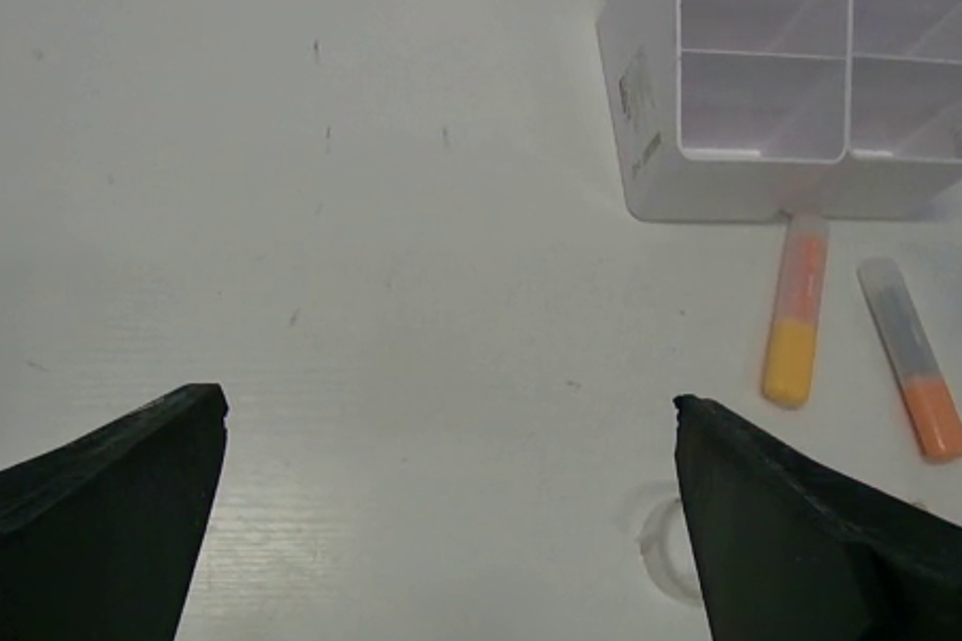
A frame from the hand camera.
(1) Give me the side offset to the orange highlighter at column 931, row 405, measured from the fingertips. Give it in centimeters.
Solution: Around 24.8cm to the right.
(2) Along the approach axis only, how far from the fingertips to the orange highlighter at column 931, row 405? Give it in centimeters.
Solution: I'd say 16.7cm.
